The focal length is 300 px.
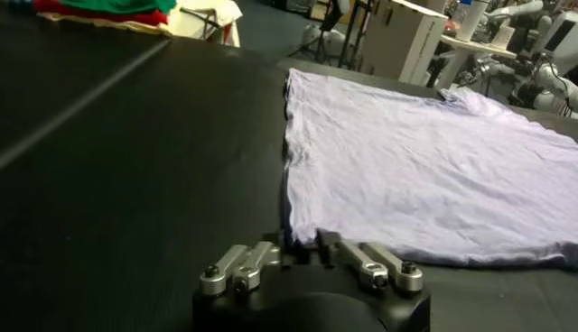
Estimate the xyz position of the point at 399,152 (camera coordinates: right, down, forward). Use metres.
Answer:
(0.144, -0.018, 0.386)

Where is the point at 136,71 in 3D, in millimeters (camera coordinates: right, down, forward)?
(-225, -139, 434)

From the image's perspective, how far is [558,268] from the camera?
0.895ft

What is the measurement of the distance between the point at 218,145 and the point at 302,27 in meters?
4.895

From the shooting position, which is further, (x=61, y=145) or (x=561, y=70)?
(x=561, y=70)

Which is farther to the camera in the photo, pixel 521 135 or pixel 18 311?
pixel 521 135

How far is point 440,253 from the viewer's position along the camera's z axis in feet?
0.802

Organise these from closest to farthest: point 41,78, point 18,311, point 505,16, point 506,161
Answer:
point 18,311
point 41,78
point 506,161
point 505,16

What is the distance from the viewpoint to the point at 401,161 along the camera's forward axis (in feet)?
1.202

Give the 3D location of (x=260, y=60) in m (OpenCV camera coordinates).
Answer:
(-0.056, -0.205, 0.574)

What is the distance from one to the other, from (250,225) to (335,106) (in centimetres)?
28.0

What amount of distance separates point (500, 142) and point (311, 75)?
1.118 feet

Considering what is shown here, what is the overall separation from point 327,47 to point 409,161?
3.483 m

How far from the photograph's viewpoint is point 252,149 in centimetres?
33.2

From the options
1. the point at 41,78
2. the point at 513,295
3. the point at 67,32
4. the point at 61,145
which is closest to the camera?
the point at 513,295

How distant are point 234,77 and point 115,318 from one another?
39.5 centimetres

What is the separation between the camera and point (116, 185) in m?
0.250

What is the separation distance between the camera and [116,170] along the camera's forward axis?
0.265 m

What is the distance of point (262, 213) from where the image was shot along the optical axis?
0.844 feet

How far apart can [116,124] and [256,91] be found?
205 millimetres

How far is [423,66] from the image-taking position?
1311 mm

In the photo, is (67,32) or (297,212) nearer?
(297,212)

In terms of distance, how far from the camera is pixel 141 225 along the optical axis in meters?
0.223
